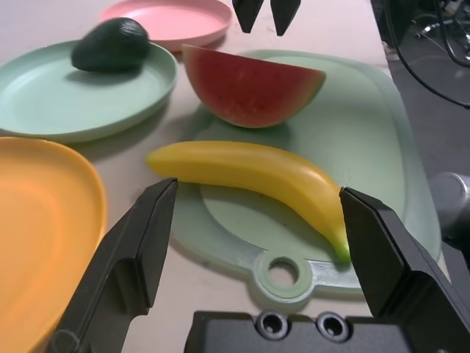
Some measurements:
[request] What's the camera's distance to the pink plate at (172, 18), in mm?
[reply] 480mm.
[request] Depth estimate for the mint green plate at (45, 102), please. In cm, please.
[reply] 31.0cm.
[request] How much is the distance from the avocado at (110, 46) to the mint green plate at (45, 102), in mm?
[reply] 94mm.
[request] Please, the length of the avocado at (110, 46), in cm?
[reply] 8.5cm.
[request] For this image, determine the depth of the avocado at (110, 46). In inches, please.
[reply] 12.8in.
